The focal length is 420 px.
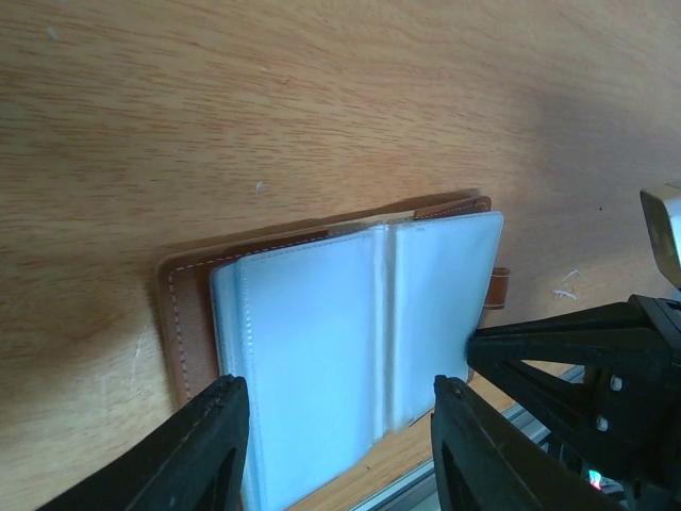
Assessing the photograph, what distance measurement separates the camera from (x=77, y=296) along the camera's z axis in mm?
101

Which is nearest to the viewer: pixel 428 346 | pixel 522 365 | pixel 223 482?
pixel 223 482

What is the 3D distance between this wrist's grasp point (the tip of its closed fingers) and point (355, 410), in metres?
0.077

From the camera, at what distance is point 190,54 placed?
108mm

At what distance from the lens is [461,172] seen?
0.637 ft

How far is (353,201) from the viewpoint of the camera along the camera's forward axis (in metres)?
0.154

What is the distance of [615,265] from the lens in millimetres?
370

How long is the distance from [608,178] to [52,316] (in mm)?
362

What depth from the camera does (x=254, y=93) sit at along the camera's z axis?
12.1 cm

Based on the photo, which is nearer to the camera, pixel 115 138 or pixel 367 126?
pixel 115 138

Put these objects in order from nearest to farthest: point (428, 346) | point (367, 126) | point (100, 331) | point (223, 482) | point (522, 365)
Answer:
point (223, 482) < point (100, 331) < point (367, 126) < point (428, 346) < point (522, 365)

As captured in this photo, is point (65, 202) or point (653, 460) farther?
point (653, 460)

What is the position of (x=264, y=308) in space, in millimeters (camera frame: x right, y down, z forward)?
(-22, 17, 127)

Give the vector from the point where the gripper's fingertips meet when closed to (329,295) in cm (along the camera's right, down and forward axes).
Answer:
(-0.3, -1.9, 4.8)

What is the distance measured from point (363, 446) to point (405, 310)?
61mm

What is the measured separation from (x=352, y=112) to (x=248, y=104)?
4.1 centimetres

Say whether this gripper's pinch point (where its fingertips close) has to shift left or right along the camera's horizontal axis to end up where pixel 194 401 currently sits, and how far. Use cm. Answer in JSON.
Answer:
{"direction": "left", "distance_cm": 2.8}

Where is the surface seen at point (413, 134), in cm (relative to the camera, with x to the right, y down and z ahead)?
(3.1, -4.8, 16.8)

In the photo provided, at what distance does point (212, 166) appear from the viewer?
0.385 ft

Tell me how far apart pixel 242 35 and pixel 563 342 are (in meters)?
0.177

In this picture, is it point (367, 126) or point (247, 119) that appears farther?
point (367, 126)

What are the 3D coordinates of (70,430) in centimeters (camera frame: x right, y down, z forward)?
(-6.8, 4.6, 10.5)

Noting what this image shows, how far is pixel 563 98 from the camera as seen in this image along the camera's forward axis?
24.8 centimetres

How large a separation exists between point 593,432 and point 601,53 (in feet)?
0.777

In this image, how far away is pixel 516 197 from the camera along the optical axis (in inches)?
9.14

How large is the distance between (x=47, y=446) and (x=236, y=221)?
0.245 ft

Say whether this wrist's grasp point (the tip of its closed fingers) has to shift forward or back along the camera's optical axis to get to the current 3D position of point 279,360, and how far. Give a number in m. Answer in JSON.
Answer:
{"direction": "forward", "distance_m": 0.039}
